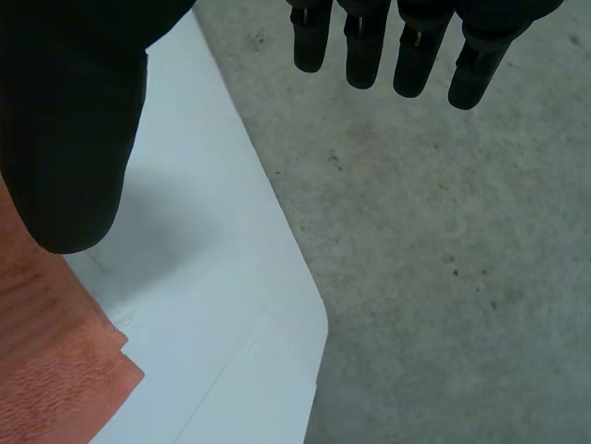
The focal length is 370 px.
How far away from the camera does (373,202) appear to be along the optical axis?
22.01 inches

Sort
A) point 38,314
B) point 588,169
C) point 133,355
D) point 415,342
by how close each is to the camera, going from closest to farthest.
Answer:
point 38,314, point 133,355, point 588,169, point 415,342

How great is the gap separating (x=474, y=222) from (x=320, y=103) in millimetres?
281

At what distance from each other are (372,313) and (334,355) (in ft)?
0.334

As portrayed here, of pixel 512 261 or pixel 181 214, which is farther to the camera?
pixel 512 261

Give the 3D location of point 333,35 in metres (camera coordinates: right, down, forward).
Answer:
(0.053, -0.263, 0.518)

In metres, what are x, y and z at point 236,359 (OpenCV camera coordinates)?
(-0.048, 0.112, 0.300)

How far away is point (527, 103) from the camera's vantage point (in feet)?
1.599

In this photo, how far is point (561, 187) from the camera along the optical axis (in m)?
0.502

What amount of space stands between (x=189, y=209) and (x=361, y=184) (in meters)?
0.306

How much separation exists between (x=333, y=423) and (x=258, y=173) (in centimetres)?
46.3

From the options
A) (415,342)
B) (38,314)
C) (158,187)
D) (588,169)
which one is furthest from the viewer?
(415,342)

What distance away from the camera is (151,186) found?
285 mm

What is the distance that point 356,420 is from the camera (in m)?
0.649

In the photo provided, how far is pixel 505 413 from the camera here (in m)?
0.589

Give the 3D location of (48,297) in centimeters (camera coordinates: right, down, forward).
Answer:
(-11.6, 3.5, 17.1)

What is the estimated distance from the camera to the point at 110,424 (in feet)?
0.589

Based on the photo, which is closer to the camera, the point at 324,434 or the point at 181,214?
the point at 181,214

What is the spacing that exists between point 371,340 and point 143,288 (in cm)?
46.0

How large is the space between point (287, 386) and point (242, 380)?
84 mm

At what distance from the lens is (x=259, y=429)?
292mm

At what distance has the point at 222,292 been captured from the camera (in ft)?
1.050

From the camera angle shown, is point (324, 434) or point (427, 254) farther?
point (324, 434)
